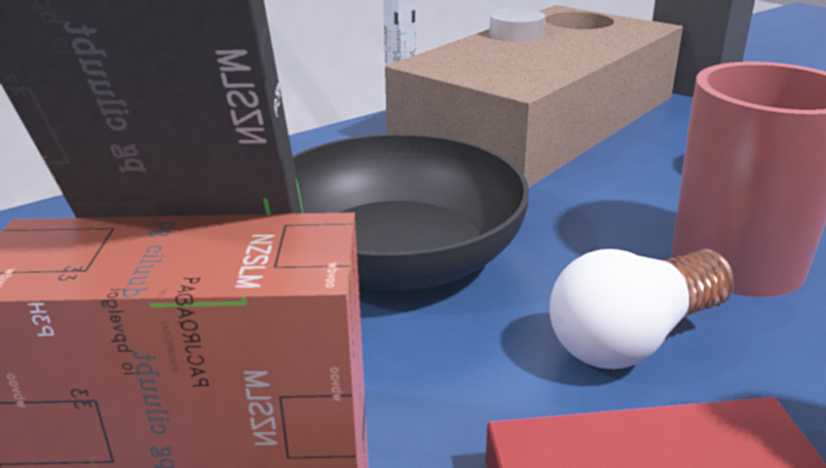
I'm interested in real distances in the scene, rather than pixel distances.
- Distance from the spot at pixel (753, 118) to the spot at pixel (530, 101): 14.0 cm
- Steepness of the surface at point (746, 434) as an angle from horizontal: 0 degrees
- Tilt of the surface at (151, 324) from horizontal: 90 degrees
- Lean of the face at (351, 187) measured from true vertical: 48 degrees
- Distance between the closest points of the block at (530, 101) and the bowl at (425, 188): 3.5 cm
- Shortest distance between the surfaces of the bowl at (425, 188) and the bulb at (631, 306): 3.5 cm
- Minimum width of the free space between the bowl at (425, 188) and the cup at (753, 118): 7.5 cm
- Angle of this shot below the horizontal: 30 degrees
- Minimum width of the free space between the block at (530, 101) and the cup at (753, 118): 9.5 cm
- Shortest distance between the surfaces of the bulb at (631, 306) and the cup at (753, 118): 2.3 cm
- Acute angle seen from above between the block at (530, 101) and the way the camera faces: 41 degrees
